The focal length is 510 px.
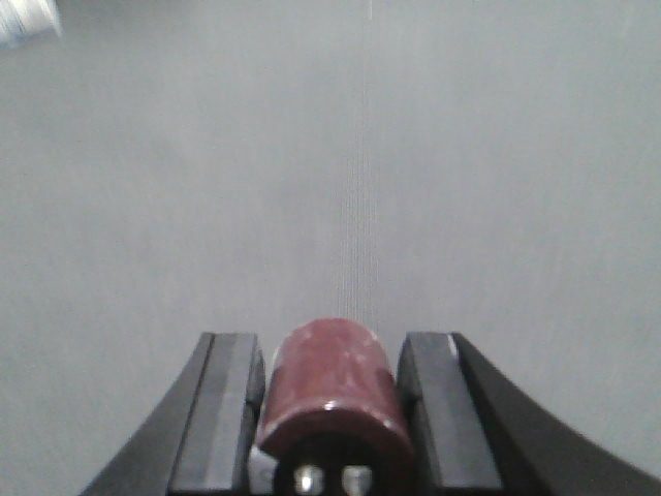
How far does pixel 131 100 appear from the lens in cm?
56.2

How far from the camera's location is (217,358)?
10.4cm

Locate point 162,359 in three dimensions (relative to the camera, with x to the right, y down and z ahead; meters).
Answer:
(-0.113, 0.087, 0.350)

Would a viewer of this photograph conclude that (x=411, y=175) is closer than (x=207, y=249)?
No

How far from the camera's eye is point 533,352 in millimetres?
338

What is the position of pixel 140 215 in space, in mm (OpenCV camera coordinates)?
(-162, -14, 443)

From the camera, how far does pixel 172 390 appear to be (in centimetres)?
9.7

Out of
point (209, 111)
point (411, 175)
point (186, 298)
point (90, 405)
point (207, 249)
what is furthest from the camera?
point (209, 111)

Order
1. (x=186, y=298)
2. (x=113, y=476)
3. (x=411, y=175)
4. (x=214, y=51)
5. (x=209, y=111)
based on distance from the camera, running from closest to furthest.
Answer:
(x=113, y=476) → (x=186, y=298) → (x=411, y=175) → (x=209, y=111) → (x=214, y=51)

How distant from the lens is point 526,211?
0.423 meters

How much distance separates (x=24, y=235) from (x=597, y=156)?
0.502m

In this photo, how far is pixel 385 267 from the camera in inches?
15.43

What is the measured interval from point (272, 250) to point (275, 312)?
0.059 m

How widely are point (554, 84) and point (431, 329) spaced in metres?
0.333

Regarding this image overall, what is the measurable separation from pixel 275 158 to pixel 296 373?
0.397m

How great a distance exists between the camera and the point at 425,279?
383mm

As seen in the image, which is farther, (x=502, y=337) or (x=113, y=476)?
(x=502, y=337)

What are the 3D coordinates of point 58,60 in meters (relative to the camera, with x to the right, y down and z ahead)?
(-0.328, -0.208, 0.624)

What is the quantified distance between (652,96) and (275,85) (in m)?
0.387

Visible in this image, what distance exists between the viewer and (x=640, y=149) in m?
0.463

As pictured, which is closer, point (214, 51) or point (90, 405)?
point (90, 405)

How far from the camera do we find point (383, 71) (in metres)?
0.575

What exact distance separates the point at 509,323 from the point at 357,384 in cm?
28.2
